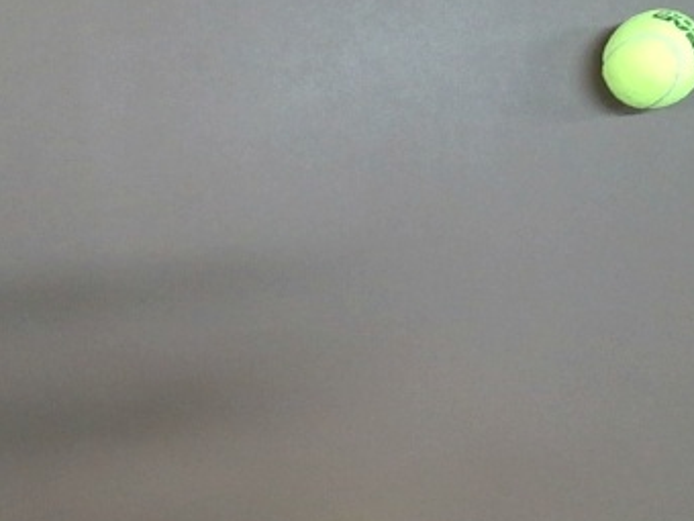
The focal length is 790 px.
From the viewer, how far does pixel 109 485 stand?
2.081 feet

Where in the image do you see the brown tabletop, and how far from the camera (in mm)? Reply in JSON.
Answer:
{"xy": [217, 121], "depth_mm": 597}

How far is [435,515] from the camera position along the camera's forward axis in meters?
0.659

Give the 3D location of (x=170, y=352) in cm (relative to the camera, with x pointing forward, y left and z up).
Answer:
(62.1, 14.2, -7.4)

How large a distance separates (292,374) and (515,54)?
29.6cm

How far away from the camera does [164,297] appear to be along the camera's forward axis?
61.4cm

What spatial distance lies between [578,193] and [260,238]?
24.5 centimetres

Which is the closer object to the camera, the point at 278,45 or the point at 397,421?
the point at 278,45

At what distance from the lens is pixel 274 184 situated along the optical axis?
608 mm

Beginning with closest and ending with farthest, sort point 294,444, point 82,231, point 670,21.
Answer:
1. point 670,21
2. point 82,231
3. point 294,444

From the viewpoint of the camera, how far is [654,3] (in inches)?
23.97

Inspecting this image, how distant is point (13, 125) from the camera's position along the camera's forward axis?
0.585m

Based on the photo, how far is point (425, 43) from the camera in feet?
1.971

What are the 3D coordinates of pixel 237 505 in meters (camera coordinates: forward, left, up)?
(0.645, 0.091, -0.205)

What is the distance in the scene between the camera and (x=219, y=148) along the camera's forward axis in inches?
23.64

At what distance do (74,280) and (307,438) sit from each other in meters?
0.226

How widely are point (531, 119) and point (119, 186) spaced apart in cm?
31.6

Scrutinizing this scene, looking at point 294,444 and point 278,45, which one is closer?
point 278,45
